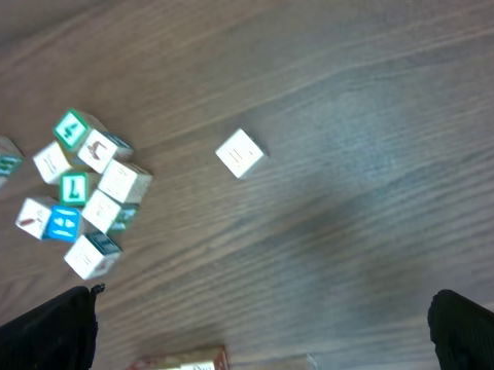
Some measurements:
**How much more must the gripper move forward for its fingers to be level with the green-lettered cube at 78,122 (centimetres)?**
23.1

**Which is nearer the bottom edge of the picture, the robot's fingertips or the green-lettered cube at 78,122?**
the robot's fingertips

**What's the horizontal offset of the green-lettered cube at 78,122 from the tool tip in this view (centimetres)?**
18.0 to the left

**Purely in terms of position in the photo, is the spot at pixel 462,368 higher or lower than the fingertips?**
lower

